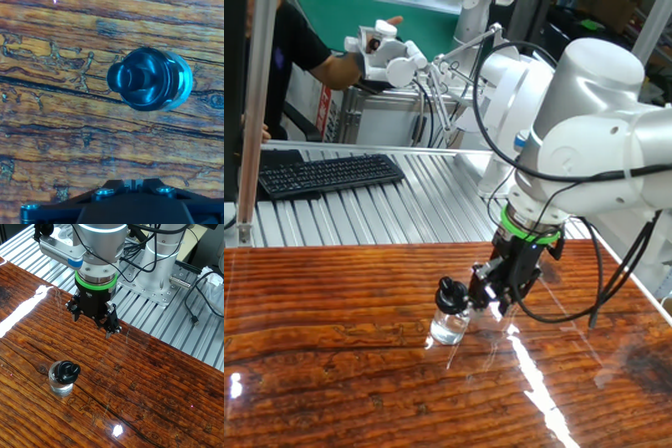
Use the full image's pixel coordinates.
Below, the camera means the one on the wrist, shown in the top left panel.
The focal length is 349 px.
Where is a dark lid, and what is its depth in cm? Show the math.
Position in the image: (140, 77)
Endpoints: (123, 99), (167, 58)
Apparent span = sqrt((167 - 123)**2 + (99 - 58)**2) = 60 px
True span ~ 6.2 cm
Depth = focal length * true span / apparent span = 349 * 6.2 / 60 = 36.1 cm
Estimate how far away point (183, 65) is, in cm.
36.9
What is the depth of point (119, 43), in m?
0.462
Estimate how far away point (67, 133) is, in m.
0.458
